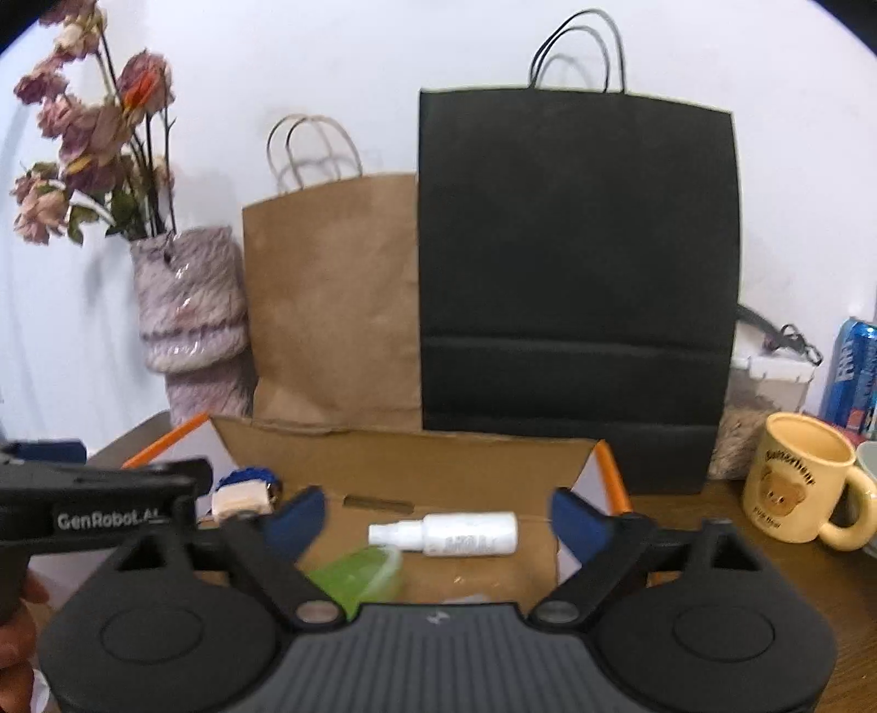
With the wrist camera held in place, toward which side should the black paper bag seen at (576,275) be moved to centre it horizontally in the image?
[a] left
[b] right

a

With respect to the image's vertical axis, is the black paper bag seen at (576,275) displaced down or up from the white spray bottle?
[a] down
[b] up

b

